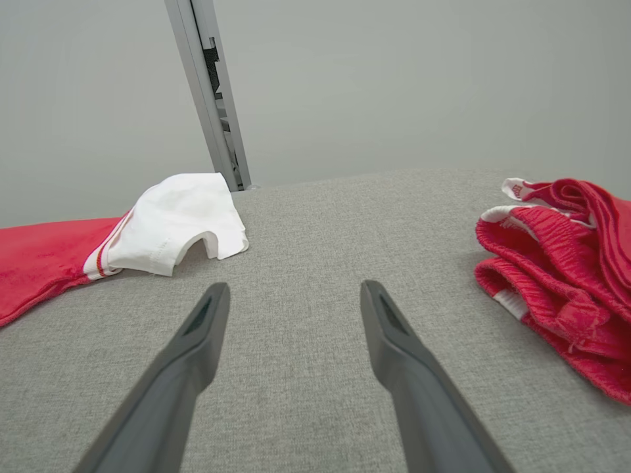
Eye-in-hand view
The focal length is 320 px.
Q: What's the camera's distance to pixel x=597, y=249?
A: 7.0 in
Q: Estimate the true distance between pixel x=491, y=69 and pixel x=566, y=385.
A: 23.9 in
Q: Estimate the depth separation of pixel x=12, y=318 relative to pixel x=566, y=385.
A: 1.7 in
